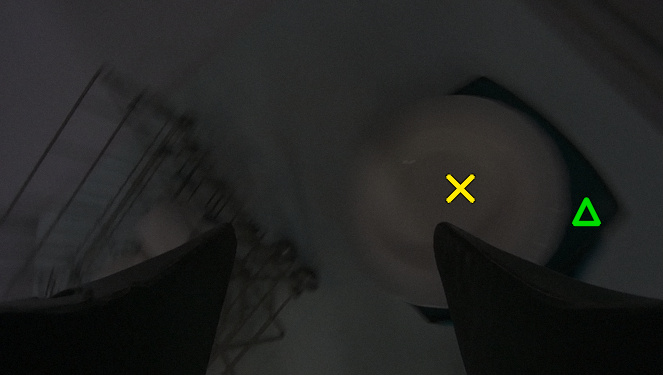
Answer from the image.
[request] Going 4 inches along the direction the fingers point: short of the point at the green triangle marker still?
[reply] no
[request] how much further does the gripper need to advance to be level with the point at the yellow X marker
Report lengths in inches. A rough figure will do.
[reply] 4 inches
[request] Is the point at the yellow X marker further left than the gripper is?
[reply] no
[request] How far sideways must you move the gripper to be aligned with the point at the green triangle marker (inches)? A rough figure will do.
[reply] right 7 inches
